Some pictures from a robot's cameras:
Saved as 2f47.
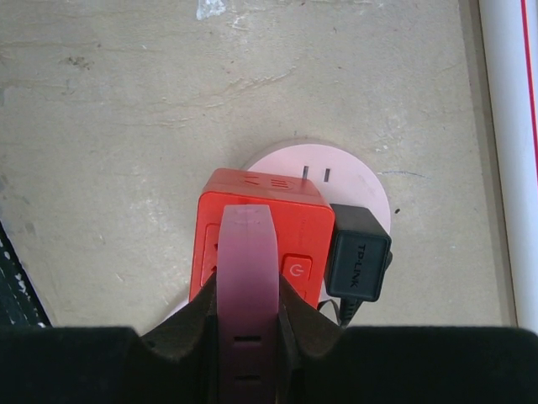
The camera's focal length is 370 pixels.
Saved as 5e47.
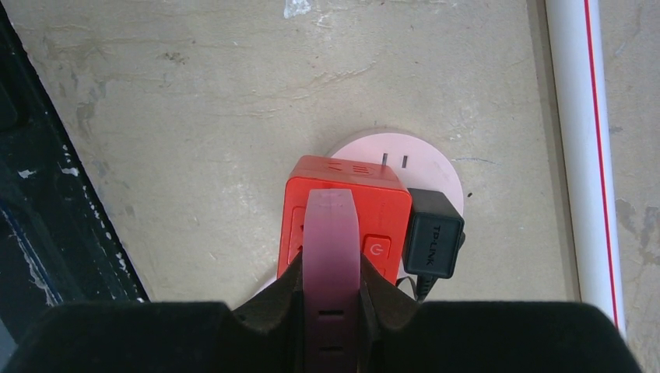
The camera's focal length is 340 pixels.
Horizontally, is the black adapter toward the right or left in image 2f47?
right
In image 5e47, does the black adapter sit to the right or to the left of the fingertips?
right
